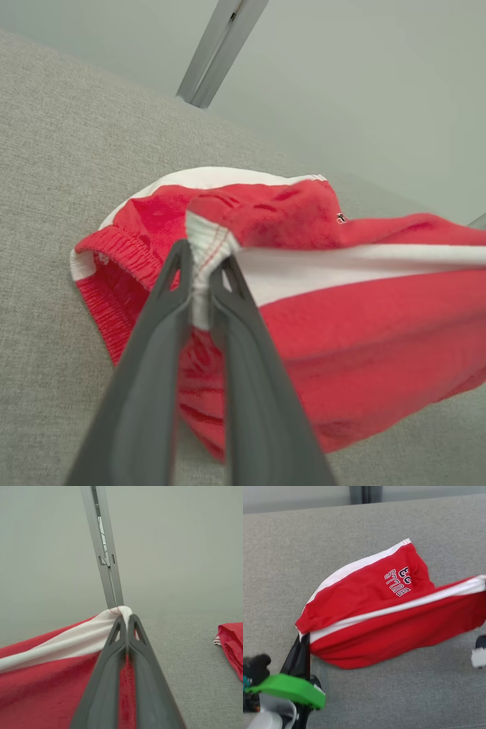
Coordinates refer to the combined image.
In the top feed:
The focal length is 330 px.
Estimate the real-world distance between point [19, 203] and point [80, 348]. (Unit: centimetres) 9.2 centimetres.
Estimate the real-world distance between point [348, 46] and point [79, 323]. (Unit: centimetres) 70.8 centimetres.
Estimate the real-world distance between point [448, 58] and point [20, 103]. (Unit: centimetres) 80.5 centimetres.
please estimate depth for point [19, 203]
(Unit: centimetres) 17.2 centimetres.
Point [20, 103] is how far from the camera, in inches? 8.6 inches.
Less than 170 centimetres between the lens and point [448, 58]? Yes.
